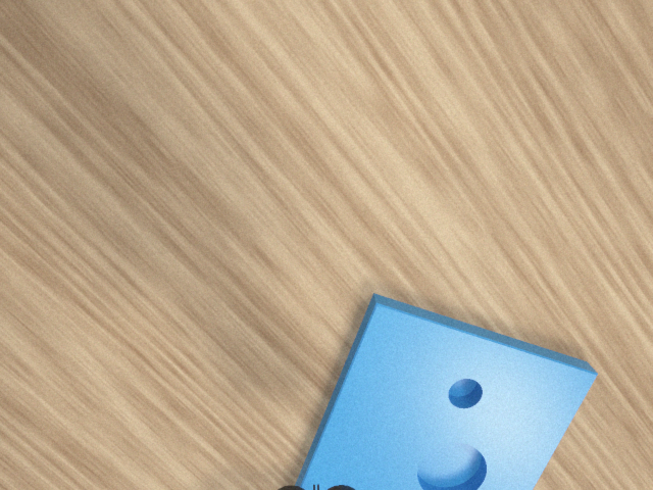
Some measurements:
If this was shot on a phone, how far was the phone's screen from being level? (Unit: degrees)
18°
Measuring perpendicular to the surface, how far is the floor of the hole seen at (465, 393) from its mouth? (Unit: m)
0.007 m
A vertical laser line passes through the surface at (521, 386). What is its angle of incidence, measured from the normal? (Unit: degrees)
0°
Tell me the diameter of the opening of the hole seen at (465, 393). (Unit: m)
0.012 m
